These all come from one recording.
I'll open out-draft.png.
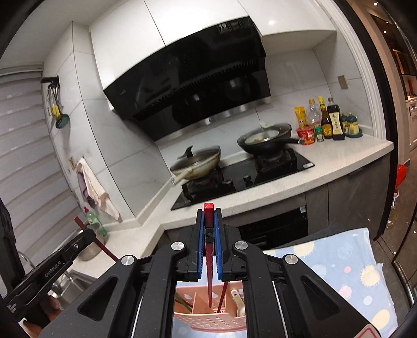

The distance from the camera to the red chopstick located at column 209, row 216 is 110 mm.
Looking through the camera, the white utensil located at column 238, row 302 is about 250 mm away.
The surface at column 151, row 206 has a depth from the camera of 915 mm.
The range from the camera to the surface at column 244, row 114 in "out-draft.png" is 1053 mm.
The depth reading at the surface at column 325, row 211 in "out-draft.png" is 609 mm.
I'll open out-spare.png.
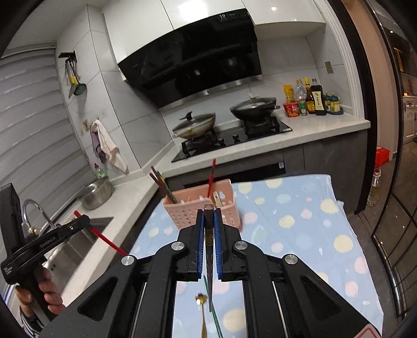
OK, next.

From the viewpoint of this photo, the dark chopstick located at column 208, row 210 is 116 mm away.
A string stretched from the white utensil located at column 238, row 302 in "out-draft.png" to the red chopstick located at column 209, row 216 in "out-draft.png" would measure 277 mm.
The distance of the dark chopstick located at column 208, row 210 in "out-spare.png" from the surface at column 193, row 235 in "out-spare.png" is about 30 mm.
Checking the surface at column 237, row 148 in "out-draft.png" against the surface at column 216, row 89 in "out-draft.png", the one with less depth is the surface at column 216, row 89 in "out-draft.png".
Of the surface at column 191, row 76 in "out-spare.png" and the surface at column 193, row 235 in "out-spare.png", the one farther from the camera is the surface at column 191, row 76 in "out-spare.png".
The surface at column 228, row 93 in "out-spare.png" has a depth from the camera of 1182 mm.
